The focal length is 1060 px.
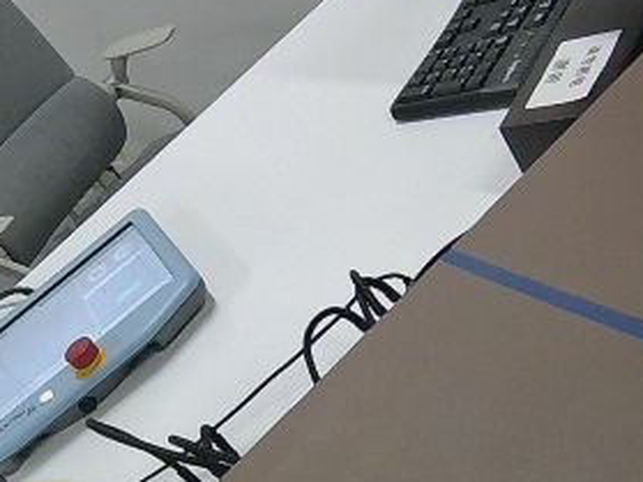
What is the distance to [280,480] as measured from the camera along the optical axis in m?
0.577

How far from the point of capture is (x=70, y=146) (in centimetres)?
210.6

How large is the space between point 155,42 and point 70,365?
1.296 meters

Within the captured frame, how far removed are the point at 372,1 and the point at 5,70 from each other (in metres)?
1.059

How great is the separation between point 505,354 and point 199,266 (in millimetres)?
518

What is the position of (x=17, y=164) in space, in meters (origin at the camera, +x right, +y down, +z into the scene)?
(-0.587, -0.147, 2.043)

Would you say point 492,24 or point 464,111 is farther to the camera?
point 492,24

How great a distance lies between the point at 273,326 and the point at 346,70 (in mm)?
410

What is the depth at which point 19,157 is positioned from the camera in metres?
2.052

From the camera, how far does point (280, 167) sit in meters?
1.104

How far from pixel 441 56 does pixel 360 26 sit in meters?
0.223

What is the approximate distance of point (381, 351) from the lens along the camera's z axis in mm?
616

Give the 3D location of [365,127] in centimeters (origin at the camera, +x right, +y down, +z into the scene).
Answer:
(4.3, -11.1, 107.1)

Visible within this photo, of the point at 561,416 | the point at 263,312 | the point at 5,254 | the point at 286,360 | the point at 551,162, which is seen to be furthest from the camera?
the point at 5,254

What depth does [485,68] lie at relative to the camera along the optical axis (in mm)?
998

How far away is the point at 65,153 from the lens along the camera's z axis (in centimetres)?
209.3

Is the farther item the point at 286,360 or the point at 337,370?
the point at 286,360

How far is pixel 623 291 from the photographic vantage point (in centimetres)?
55.4

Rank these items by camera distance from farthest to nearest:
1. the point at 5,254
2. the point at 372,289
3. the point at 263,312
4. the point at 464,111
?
1. the point at 5,254
2. the point at 464,111
3. the point at 263,312
4. the point at 372,289

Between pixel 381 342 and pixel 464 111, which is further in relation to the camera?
pixel 464 111

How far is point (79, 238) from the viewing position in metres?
1.238

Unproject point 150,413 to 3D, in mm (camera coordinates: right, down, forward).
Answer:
(-144, 146, 886)

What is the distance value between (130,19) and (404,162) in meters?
1.660
